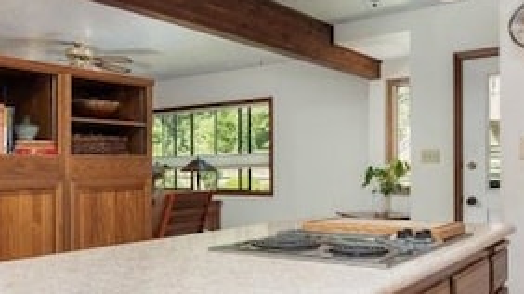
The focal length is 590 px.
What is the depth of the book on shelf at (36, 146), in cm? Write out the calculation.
Edge pixels: (13, 146), (57, 147)
Physical span ~ 22.0 cm
Span in pixels = sqrt((57 - 13)**2 + (147 - 146)**2) = 44 px
Depth = focal length * physical span / span in pixels = 590 * 22.0 / 44 = 295.0 cm
